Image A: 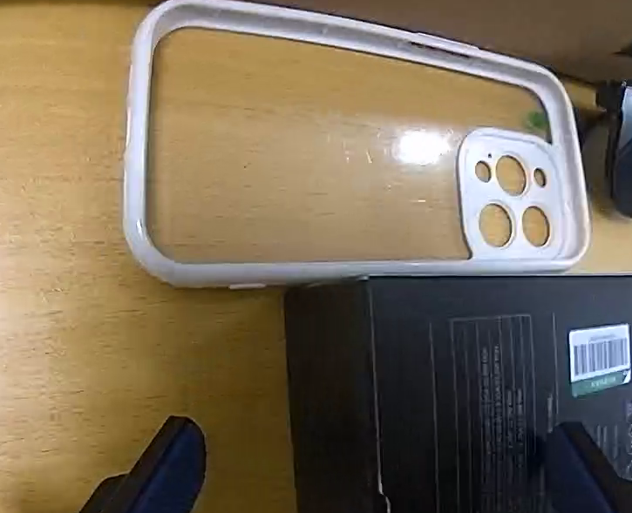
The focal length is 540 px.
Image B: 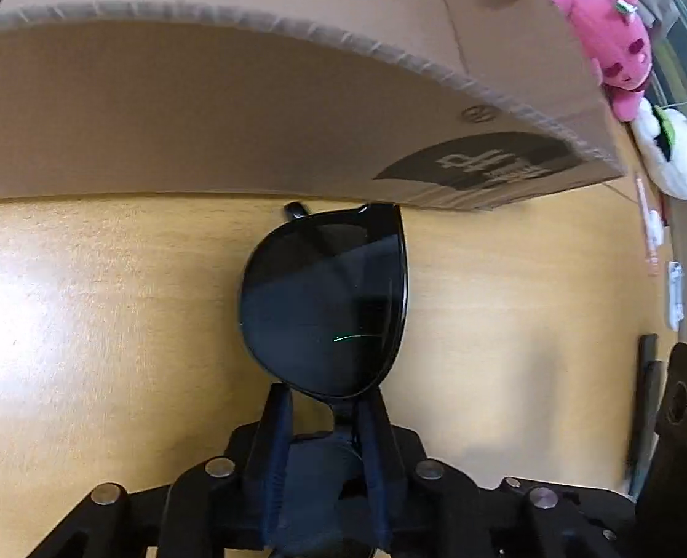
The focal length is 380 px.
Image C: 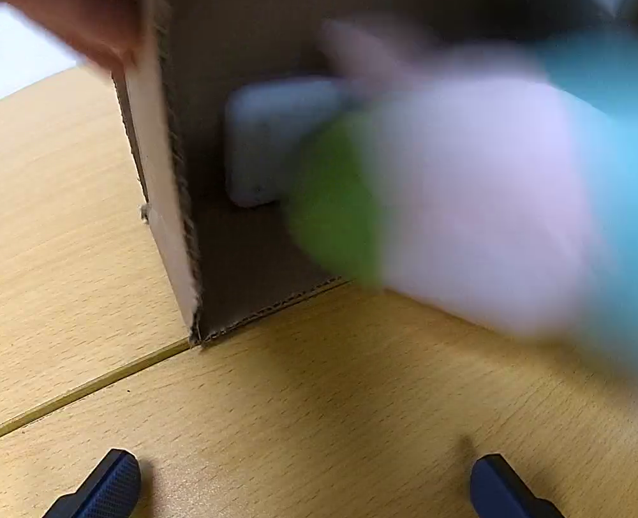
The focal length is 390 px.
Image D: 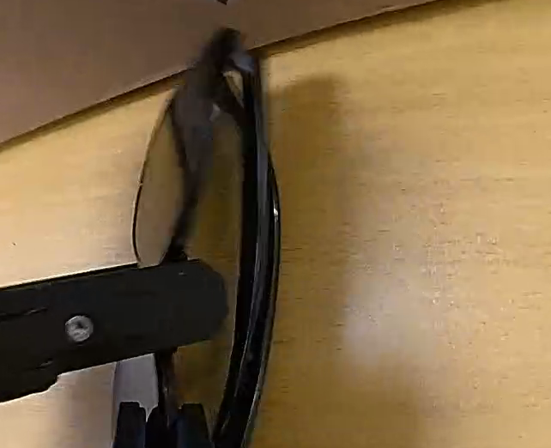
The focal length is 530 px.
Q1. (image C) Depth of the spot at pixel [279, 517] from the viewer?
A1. approximately 0.10 m

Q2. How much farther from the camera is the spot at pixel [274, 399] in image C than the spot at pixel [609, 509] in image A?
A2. 0.06 m

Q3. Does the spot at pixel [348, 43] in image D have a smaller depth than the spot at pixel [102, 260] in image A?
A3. no

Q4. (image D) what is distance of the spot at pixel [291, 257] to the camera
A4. approximately 0.14 m

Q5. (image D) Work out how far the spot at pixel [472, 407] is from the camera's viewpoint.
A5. approximately 0.11 m

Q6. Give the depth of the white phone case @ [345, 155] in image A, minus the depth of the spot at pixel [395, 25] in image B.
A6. -0.03 m

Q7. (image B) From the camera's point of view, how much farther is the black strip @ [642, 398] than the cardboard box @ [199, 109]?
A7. approximately 0.24 m

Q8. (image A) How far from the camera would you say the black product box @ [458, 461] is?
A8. approximately 0.10 m

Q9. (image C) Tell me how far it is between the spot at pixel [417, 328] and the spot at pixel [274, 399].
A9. approximately 0.07 m

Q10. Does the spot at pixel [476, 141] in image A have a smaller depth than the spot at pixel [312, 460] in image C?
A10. no

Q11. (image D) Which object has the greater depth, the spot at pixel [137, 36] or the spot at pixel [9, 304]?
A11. the spot at pixel [137, 36]

